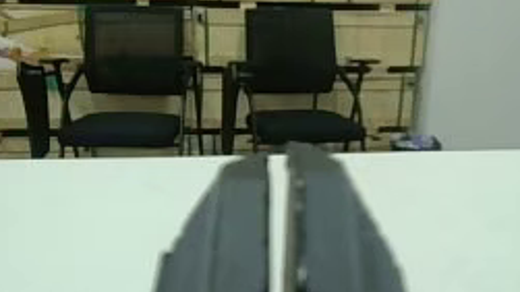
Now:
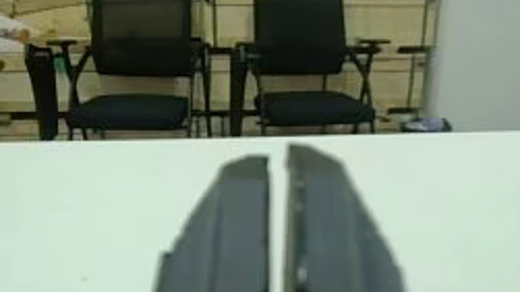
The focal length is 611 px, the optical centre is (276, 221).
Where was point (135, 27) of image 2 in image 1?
[127, 46]
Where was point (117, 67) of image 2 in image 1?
[108, 85]
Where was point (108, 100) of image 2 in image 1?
[100, 118]
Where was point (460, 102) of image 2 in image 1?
[450, 121]
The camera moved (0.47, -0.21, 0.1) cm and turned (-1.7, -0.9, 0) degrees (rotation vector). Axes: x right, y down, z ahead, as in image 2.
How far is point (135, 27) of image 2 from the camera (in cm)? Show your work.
Same point in image 1: (127, 46)
Lens distortion: small
Corrected for the turn = (127, 46) rotated by (1.7, 0.9, 0) degrees = (136, 27)
Parallax in x = 136 − 135 = 1 px, too small to triangulate
Estimated depth ≈ 245.5 cm
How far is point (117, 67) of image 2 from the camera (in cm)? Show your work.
Same point in image 1: (108, 85)
Lens distortion: small
Corrected for the turn = (108, 85) rotated by (1.7, 0.9, 0) degrees = (117, 66)
Parallax in y = 66 − 67 = -1 px, too small to triangulate
Estimated depth ≈ 248.5 cm
